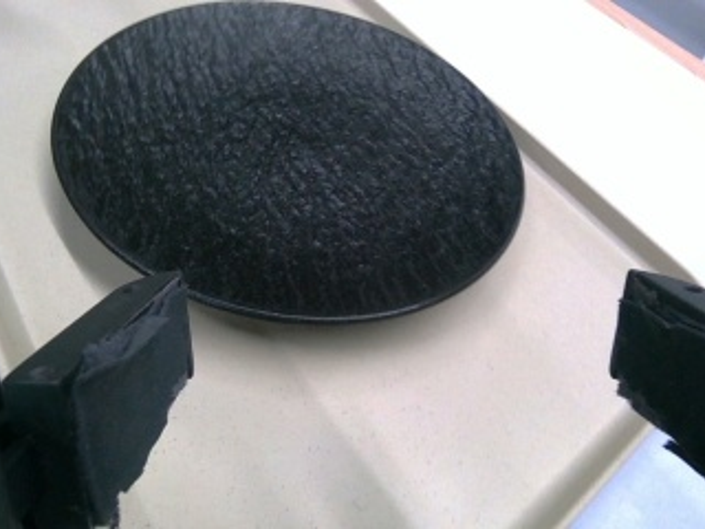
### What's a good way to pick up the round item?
Grip it gently by the rim and keep it level.

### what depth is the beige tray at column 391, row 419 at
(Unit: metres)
0.171

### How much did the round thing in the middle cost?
I can't tell its price from a photo.

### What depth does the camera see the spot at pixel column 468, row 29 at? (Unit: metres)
0.355

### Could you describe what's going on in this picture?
A round, black plate with a rippled, stone-like texture rests on a pale beige surface with raised edges, like a tray. Two worn black gripper fingers reach in from the left and right sides. A white strip and a bit of pinkish edging show at the upper right.

